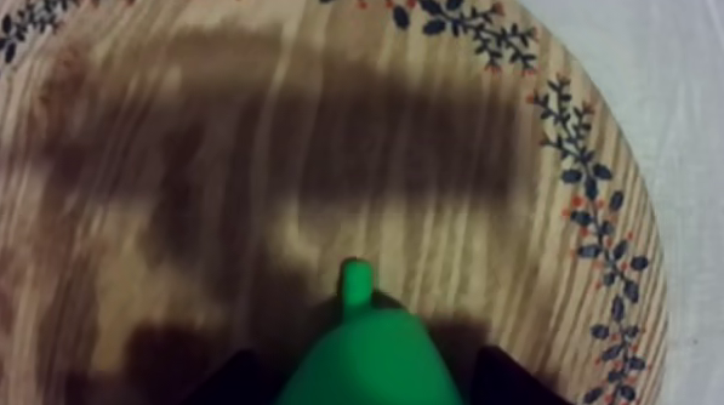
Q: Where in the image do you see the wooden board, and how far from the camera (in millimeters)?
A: x=192, y=129, 139 millimeters
